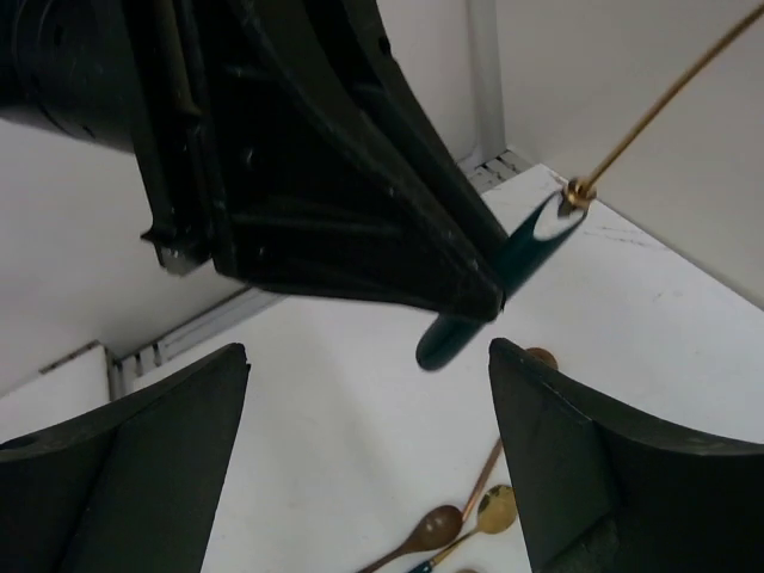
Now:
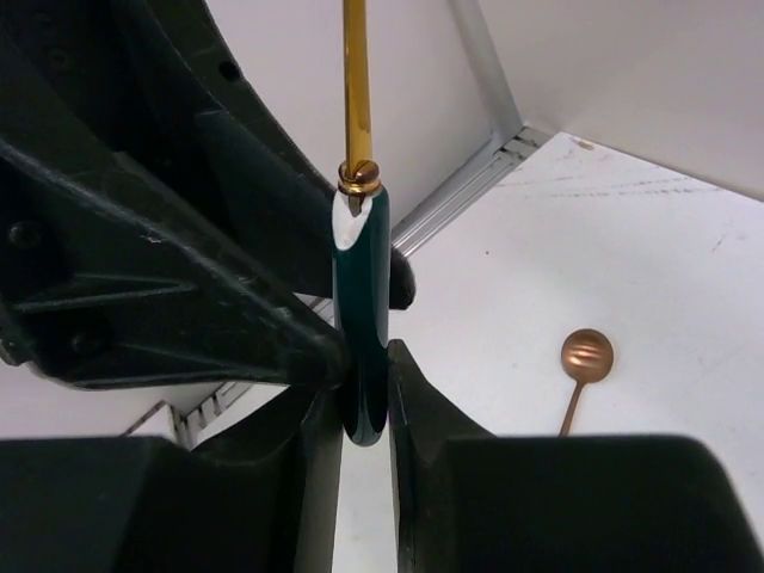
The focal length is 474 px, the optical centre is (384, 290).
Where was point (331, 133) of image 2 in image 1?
hidden
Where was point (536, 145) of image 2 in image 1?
[516, 169]
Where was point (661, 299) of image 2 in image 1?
[605, 333]
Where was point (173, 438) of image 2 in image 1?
[105, 381]
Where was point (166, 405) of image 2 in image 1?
[100, 346]
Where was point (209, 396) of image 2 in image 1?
[149, 345]
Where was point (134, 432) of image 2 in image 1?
[60, 368]
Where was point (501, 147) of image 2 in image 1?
[483, 164]
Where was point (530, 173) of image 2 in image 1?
[507, 195]
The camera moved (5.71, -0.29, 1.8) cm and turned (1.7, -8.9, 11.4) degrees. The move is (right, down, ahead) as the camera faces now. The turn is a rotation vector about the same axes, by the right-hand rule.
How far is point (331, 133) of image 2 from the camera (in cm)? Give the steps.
Same point in image 1: hidden, so can't triangulate
Depth by eye: about 67.4 cm
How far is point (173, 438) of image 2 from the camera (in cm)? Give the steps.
Same point in image 1: (105, 381)
Lens distortion: small
With the camera's turn undone = (105, 381) rotated by (-1.7, 8.9, -11.4) degrees = (217, 432)
Parallax in x = 217 - 173 = 44 px
Pixels from centre = 217 - 384 = -167 px
Depth = (focal length * move right - pixels from centre * move ahead) / parallax = (474 * 5.71 - (-167) * 1.8) / 44 = (2706.54 - (-300.6)) / 44 = 3007.14 / 44 = 68.3 cm
